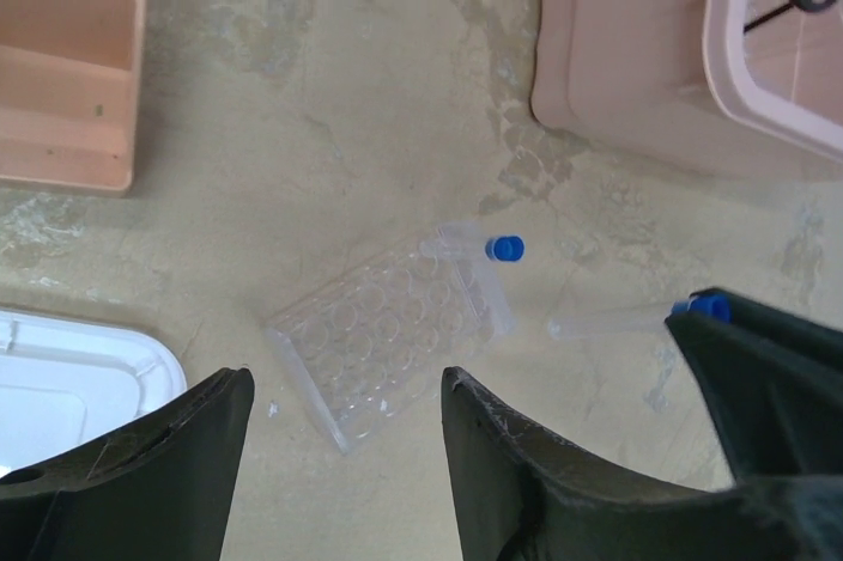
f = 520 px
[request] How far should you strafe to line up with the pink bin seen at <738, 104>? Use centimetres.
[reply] right: 17.0
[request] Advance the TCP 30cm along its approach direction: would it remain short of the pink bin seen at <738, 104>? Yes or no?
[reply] no
